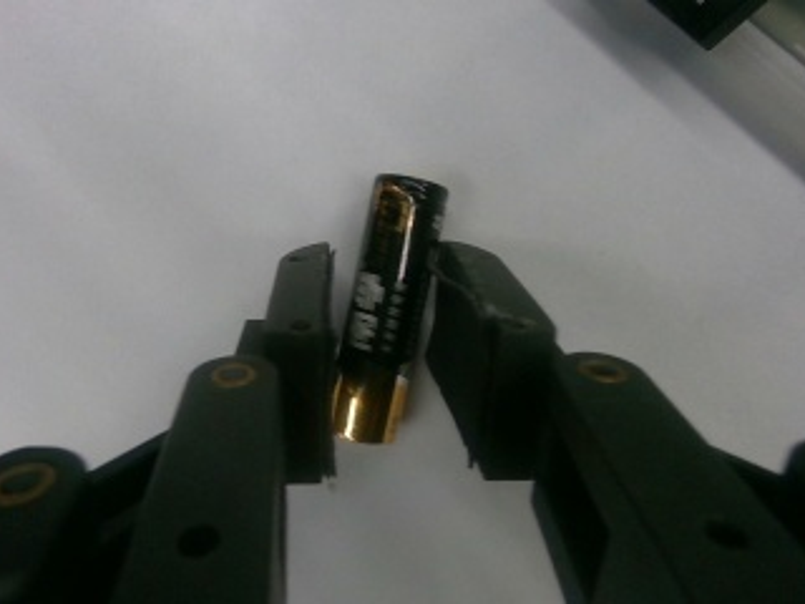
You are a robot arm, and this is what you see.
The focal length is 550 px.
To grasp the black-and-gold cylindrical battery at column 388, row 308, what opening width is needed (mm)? 14 mm.
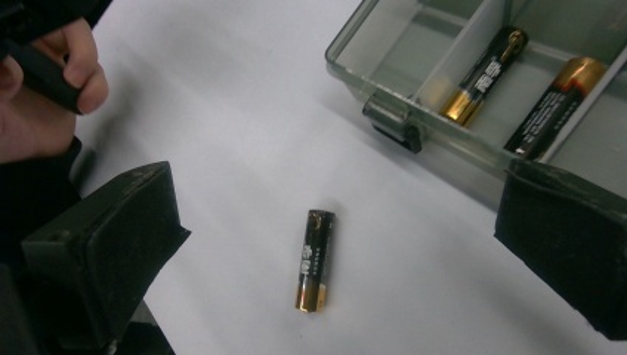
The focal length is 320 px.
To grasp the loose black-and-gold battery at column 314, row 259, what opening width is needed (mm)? 12 mm.
